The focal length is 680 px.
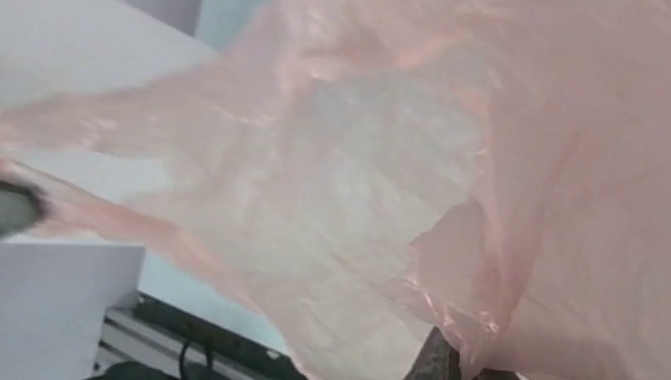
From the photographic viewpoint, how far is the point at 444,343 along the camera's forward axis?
0.12 metres

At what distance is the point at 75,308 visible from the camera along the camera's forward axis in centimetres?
88.4

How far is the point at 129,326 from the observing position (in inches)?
33.42

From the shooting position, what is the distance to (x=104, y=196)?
30.8 cm

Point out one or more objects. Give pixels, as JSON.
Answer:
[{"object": "bag", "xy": [552, 161]}]

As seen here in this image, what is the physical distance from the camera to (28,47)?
463mm

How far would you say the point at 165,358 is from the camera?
2.551ft

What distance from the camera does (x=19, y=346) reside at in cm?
84.6

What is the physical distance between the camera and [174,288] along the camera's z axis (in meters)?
0.80
